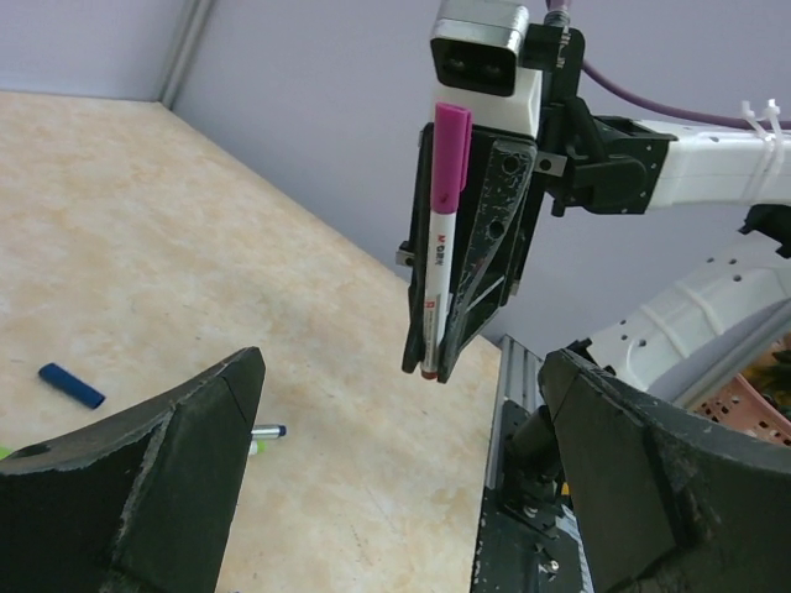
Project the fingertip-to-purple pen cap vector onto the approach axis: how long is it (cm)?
7.2 cm
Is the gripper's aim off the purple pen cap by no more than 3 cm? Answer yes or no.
no
